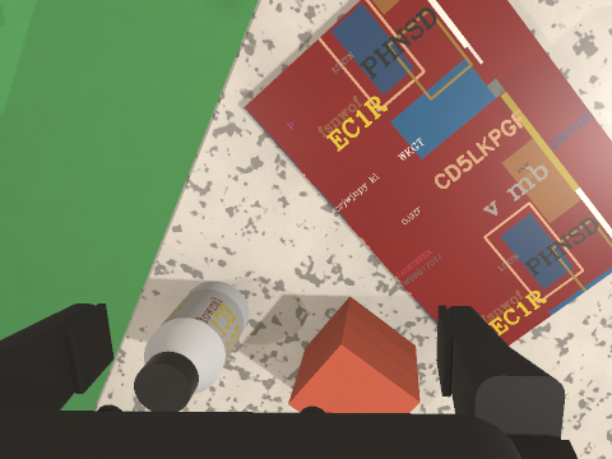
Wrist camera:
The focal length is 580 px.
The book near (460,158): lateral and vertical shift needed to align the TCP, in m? 0.075 m to the right, 0.007 m up.
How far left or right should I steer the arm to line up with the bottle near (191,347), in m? 0.076 m to the left.
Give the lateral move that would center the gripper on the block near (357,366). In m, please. 0.014 m to the right.
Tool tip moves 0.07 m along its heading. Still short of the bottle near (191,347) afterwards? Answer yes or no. Yes.
